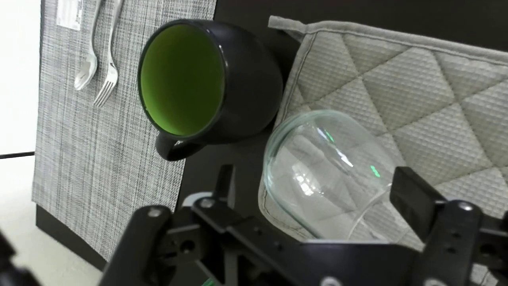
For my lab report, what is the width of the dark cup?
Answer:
Roughly 11.5 centimetres.
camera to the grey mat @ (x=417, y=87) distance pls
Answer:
Close to 23.2 centimetres.
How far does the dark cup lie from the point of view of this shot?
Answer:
21.4 centimetres.
